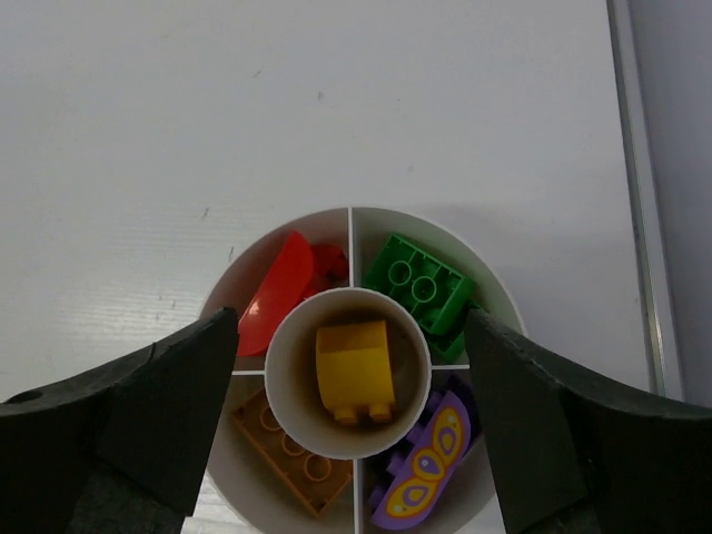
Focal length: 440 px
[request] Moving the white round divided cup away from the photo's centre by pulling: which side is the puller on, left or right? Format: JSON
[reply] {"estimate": "right"}
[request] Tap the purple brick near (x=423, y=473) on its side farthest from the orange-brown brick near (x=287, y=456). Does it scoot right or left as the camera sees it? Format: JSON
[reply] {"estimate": "left"}
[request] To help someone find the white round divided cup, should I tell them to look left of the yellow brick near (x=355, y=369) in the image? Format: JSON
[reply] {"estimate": "no"}
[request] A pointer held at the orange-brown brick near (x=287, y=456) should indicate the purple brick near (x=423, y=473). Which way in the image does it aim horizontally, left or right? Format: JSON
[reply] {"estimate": "right"}
